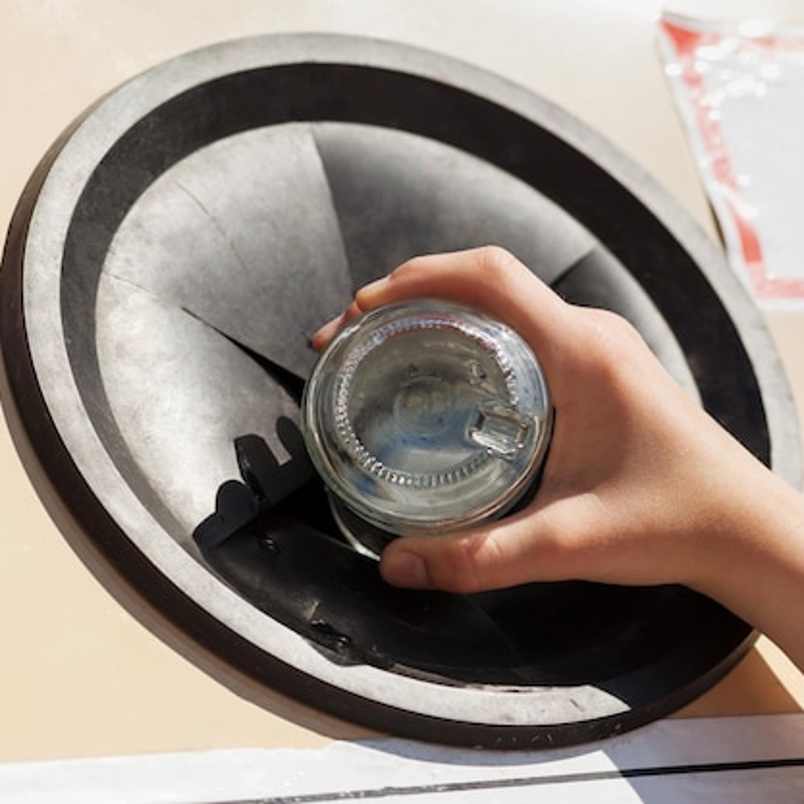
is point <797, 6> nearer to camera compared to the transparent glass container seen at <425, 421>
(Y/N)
N
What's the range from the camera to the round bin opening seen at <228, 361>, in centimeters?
Approximately 69.4 centimeters.
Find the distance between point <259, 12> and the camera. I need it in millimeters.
It's roughly 761 millimeters from the lens.
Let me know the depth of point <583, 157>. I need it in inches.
It's 30.3 inches away.
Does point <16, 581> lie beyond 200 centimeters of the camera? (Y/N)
N
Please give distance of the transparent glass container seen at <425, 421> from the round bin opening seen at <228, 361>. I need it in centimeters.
Estimated: 6.1 centimeters.
